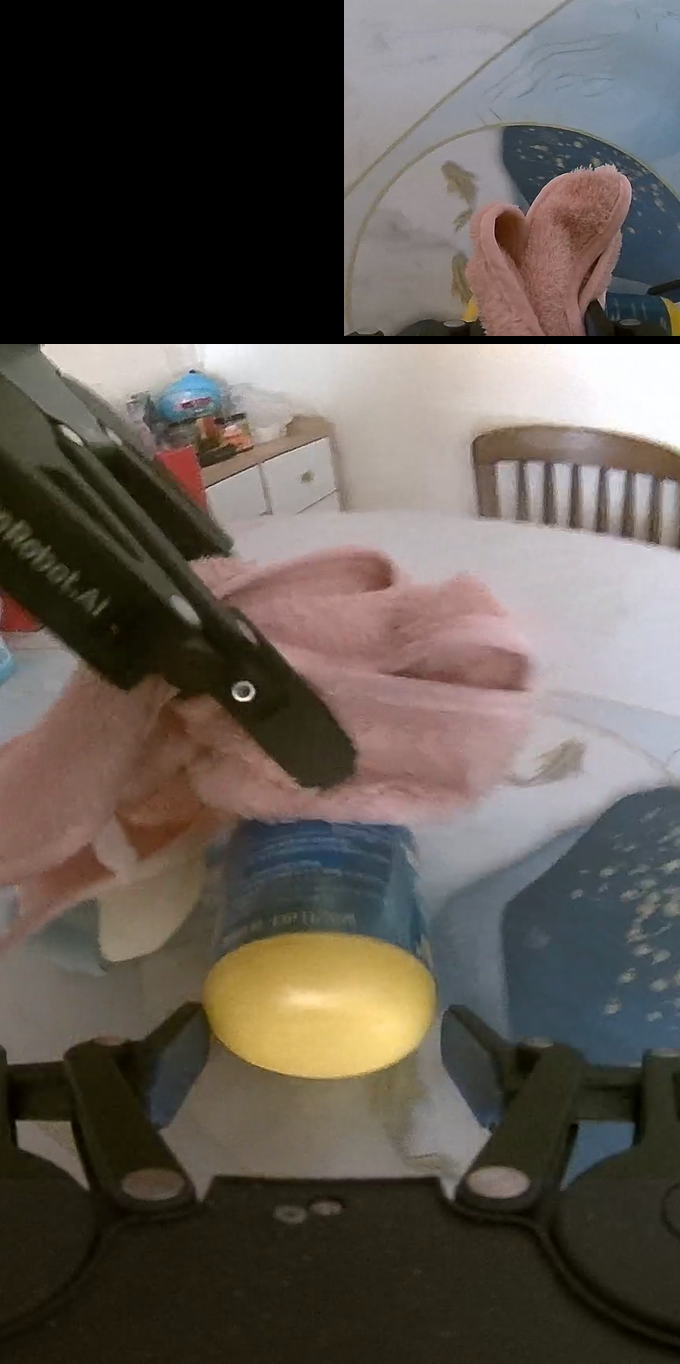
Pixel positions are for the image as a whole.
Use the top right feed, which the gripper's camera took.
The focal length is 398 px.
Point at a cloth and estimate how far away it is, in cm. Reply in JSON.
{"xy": [550, 259], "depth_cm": 12.7}
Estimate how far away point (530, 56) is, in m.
0.335
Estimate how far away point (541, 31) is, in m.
0.353
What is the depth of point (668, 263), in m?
0.266
